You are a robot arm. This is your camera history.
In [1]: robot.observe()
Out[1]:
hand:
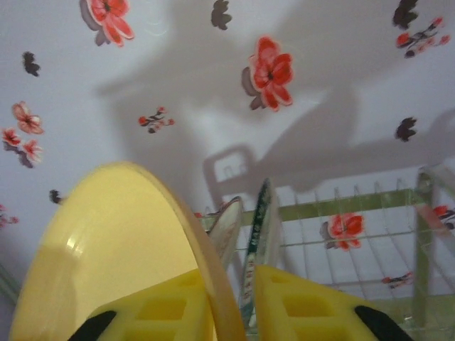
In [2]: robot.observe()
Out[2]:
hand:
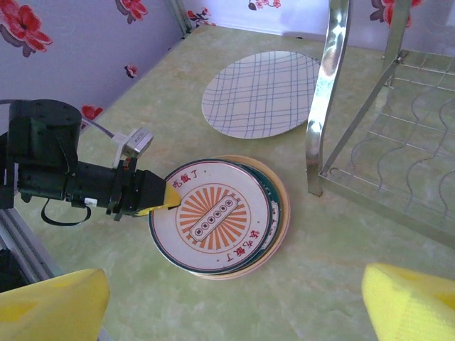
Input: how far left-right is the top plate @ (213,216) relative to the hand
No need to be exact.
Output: Left 26 mm.
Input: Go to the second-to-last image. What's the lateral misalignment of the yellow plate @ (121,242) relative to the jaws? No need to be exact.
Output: Left 64 mm.
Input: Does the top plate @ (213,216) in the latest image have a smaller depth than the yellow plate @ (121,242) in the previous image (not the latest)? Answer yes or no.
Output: No.
